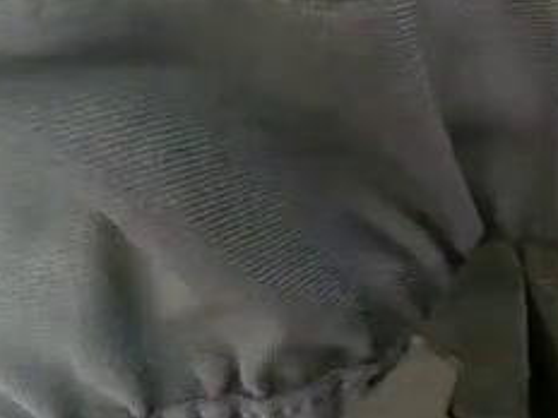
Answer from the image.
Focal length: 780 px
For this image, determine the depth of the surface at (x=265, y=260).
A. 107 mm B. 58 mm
A
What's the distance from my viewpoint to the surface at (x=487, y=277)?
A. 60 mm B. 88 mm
B
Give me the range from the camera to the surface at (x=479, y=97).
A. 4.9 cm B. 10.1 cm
B
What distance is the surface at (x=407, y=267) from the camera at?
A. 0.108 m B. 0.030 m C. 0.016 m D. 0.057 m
A
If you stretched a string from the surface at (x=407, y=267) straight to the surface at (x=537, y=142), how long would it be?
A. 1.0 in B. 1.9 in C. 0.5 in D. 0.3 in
A
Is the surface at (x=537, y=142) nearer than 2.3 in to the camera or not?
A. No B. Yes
A
